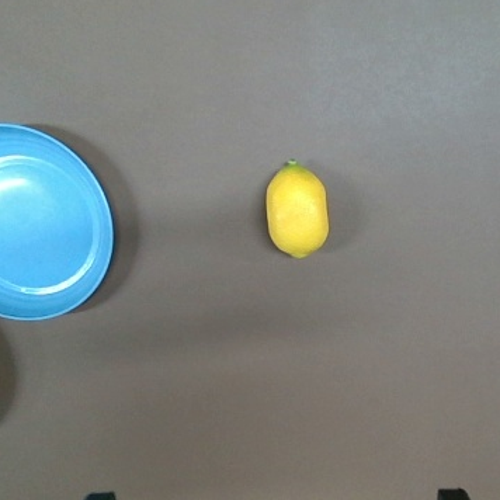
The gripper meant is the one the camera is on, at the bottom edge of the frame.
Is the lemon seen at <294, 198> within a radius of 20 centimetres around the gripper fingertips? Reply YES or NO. NO
